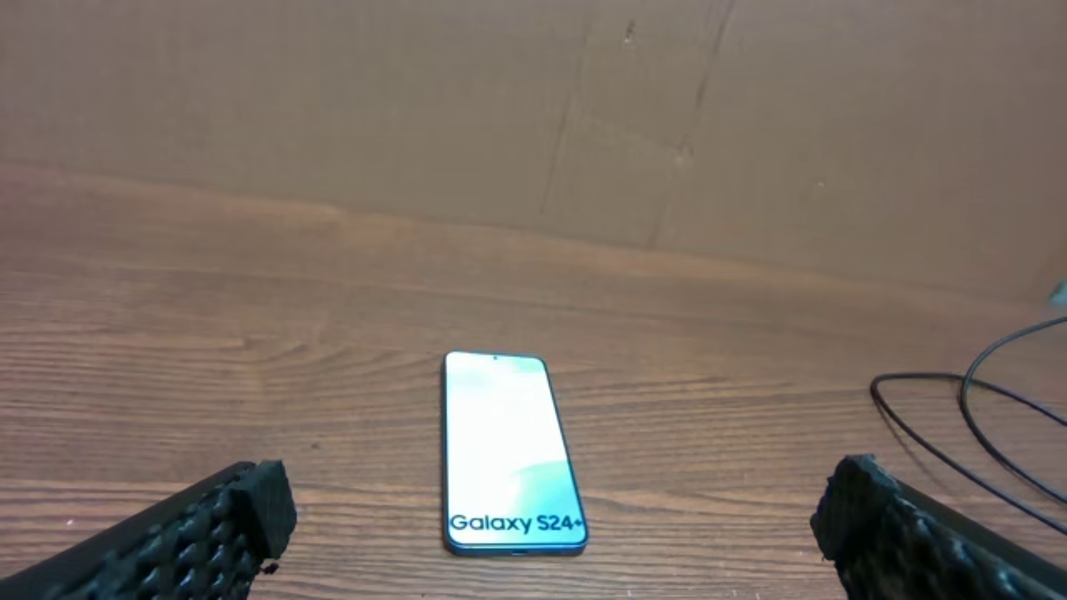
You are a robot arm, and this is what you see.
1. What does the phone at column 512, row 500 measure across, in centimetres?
about 7.4 cm
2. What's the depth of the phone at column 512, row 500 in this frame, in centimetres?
about 28.9 cm
